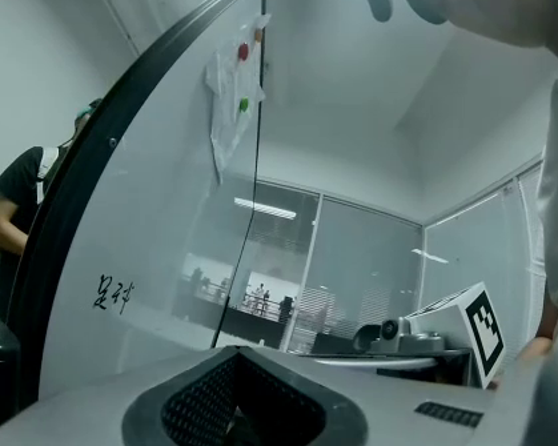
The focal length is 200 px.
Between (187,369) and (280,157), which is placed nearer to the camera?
(187,369)

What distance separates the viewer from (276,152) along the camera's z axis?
90.16 inches

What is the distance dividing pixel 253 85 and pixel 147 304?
1.551ft

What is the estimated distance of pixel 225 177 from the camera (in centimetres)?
38.1

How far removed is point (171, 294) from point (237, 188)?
14.83 inches

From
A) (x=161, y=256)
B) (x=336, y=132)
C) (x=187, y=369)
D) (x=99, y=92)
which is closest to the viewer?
(x=187, y=369)

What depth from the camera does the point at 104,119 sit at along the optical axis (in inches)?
3.17

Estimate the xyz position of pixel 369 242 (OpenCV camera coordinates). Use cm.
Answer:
(95.4, 19.3, 209.3)

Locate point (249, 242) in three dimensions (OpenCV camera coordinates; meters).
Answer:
(-0.284, 0.195, 1.953)

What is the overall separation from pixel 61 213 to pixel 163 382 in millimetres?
93

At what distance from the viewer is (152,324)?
188 millimetres

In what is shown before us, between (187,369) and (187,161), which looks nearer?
(187,369)

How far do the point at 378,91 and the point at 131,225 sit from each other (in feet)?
9.600

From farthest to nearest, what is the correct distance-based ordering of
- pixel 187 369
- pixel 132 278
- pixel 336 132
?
pixel 336 132, pixel 132 278, pixel 187 369

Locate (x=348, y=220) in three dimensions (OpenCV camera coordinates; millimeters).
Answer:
(729, -35, 2140)

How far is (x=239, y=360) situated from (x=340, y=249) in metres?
2.057

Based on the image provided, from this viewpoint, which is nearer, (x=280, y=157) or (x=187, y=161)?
(x=187, y=161)

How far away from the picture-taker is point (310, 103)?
99.64 inches

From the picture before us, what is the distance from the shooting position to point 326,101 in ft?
8.114

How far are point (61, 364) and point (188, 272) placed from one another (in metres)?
0.234

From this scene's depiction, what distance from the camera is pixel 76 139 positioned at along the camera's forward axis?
2.79 inches

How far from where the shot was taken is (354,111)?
2.516m

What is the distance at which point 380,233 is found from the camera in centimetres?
213.9
